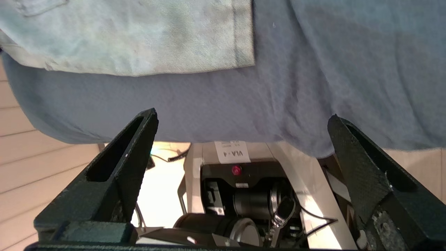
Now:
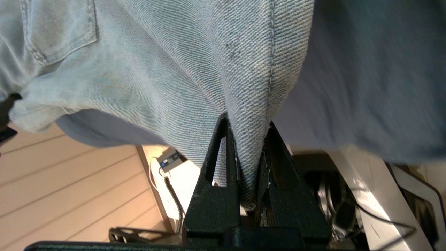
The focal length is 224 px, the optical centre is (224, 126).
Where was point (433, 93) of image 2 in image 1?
[315, 99]
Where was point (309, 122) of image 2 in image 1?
[252, 118]
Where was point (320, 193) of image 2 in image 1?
[272, 198]
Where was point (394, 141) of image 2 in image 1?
[301, 131]
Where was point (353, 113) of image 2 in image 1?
[277, 111]
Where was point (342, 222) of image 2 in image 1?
[283, 213]
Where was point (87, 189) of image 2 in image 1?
[40, 193]
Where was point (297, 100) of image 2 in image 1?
[243, 101]
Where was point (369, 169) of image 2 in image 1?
[310, 176]
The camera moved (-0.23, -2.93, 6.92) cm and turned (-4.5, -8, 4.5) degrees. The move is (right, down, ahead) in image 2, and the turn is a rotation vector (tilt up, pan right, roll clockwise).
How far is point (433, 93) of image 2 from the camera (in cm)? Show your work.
Same point in image 1: (315, 99)
Lens distortion: small
Corrected for the turn = (315, 99) rotated by (4.5, 8, -4.5) degrees = (352, 69)
Disparity in x = 352 - 433 = -81 px
Pixels from centre = 352 - 224 = 128 px
Depth = (focal length * move right - pixels from centre * move ahead) / disparity = (224 * (-0.23) - 128 * 6.92) / (-81) = (-51.52 - 885.76) / (-81) = -937.28 / (-81) = 11.6 cm
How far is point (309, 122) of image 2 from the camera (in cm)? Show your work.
Same point in image 1: (252, 118)
Lens distortion: small
Corrected for the turn = (252, 118) rotated by (4.5, 8, -4.5) degrees = (283, 96)
Disparity in x = 283 - 309 = -26 px
Pixels from centre = 283 - 224 = 59 px
Depth = (focal length * move right - pixels from centre * move ahead) / disparity = (224 * (-0.23) - 59 * 6.92) / (-26) = (-51.52 - 408.28) / (-26) = -459.8 / (-26) = 17.7 cm
